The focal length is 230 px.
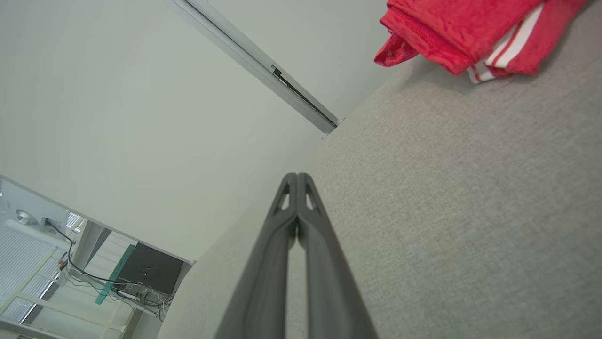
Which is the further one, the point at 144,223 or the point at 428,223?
the point at 144,223

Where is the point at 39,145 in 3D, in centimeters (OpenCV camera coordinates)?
(-94.3, -7.6, 79.2)

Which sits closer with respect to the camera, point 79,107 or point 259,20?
point 259,20

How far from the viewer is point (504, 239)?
0.138 metres

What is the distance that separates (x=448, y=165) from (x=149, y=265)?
2274 mm

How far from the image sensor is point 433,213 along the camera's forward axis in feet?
0.597

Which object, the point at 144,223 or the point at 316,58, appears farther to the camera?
the point at 144,223

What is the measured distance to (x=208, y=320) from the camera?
380mm

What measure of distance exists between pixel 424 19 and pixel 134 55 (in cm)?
73.0

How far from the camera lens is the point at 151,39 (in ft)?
1.982

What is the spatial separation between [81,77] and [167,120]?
0.865 feet

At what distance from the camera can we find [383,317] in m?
0.169

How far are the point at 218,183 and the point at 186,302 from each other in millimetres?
435

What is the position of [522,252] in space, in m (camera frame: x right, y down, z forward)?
(0.132, 0.051, 0.129)

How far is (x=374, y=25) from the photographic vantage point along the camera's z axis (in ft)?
1.884

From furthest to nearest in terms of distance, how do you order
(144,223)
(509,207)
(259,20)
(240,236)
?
(144,223)
(259,20)
(240,236)
(509,207)

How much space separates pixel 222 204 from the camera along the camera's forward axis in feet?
3.130

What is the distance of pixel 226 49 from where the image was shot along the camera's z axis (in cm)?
61.6

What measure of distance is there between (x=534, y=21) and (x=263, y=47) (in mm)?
560

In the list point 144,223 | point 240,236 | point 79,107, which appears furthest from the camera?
point 144,223

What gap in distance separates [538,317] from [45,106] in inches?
45.54

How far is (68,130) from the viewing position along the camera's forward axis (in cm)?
76.2

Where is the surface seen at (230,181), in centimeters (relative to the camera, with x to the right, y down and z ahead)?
(-26.3, 5.4, 87.9)
